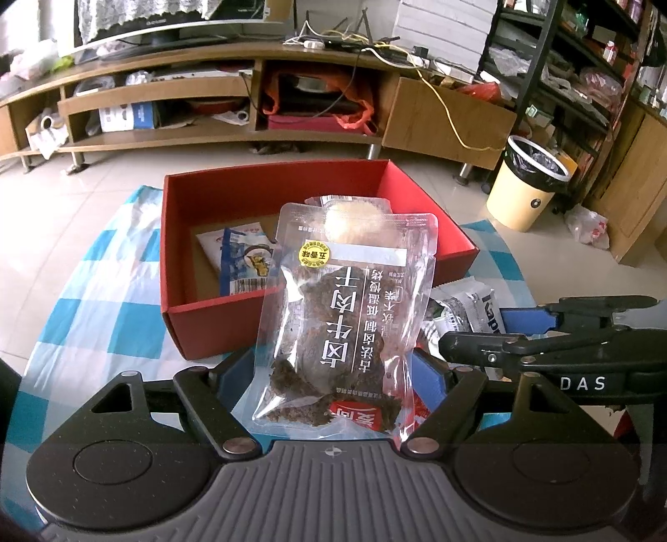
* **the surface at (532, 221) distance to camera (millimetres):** 932
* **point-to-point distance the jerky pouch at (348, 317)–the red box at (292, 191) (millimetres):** 256
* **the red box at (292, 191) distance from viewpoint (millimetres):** 363
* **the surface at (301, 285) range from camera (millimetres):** 157
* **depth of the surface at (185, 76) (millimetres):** 666
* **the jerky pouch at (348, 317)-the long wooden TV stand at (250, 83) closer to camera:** jerky pouch
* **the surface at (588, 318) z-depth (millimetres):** 152
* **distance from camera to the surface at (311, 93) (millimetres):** 849
